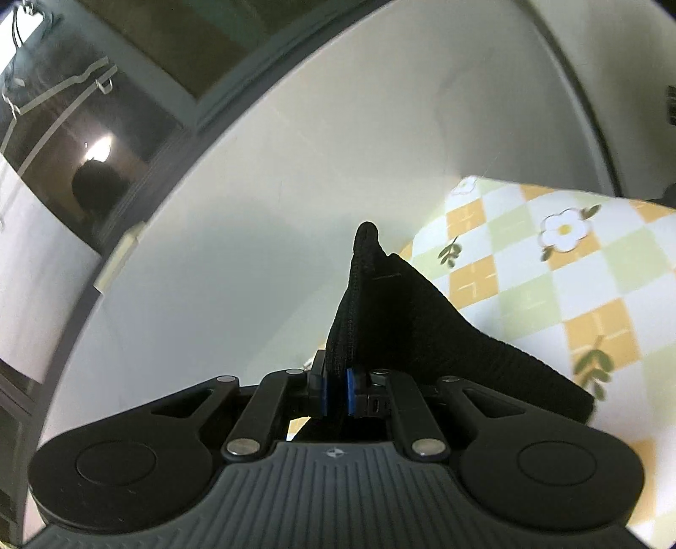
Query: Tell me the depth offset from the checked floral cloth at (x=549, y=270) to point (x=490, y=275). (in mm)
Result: The gap is 51 millimeters.
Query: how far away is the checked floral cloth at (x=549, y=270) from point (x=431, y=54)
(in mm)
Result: About 364 millimeters apart.
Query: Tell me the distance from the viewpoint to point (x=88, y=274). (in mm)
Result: It's roughly 410 millimeters from the lens.
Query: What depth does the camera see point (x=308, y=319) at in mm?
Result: Looks like 413 millimeters.
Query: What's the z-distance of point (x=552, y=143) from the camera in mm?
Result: Estimated at 495 millimeters.
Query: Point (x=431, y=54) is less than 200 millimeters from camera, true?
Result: No.
